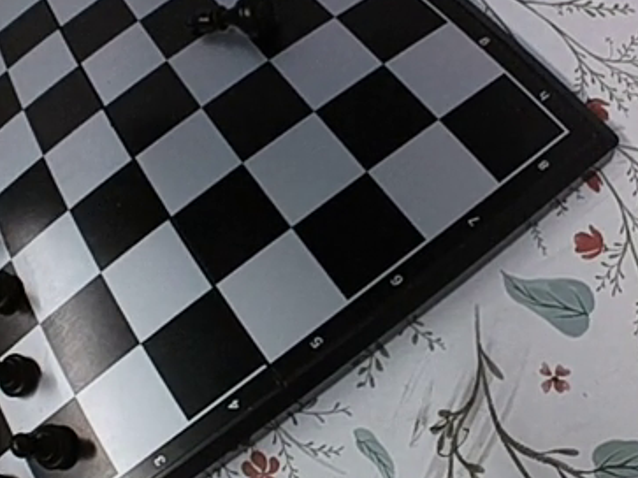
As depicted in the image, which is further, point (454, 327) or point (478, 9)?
point (478, 9)

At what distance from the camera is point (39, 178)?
0.227 m

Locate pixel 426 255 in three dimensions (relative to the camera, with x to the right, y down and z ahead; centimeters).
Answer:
(3.4, 0.5, 18.7)

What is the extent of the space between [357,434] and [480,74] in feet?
0.436

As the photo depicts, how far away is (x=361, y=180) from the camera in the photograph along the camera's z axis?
200 mm

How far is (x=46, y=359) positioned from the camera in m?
0.200

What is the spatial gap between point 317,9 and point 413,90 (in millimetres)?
57

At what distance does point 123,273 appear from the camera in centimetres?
20.5

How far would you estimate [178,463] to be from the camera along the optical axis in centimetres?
18.0

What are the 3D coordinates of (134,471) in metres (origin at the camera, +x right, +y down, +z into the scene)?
(-0.062, 0.075, 0.181)

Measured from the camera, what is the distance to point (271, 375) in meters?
0.184

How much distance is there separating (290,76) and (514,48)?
0.277 ft

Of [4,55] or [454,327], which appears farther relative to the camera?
[4,55]

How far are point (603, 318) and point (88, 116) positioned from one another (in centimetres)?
21.1

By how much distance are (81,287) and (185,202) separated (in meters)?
0.049

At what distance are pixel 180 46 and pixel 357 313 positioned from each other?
13.4cm

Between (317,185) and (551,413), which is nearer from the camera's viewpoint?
(551,413)

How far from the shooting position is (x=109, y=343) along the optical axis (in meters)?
0.197

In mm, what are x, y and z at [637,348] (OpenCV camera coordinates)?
(106, 37, 179)

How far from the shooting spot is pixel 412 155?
200 millimetres

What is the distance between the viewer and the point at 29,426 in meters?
0.192

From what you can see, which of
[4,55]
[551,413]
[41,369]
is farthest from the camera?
[4,55]

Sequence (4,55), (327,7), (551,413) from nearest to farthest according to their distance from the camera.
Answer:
(551,413) < (327,7) < (4,55)
